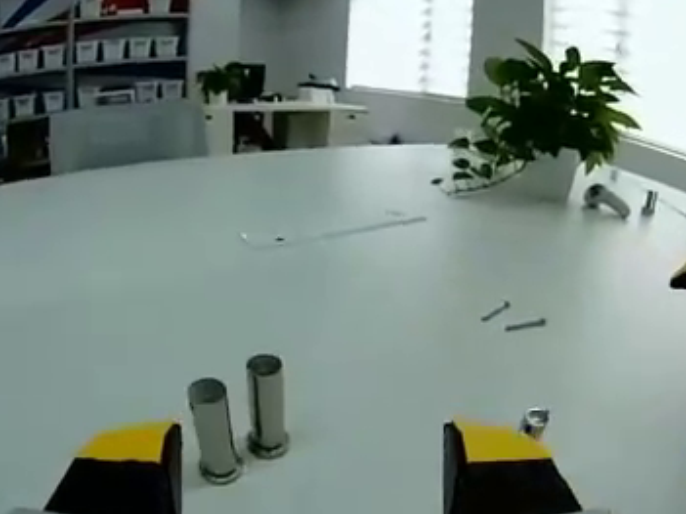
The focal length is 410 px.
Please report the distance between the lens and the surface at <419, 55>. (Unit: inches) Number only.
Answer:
129.5
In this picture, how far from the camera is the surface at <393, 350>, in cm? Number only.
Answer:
33.4
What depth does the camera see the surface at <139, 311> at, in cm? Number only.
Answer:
34.8
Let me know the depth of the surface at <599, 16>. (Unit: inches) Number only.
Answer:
73.8
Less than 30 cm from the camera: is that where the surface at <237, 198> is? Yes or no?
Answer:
No
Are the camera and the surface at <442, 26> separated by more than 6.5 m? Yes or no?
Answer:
No
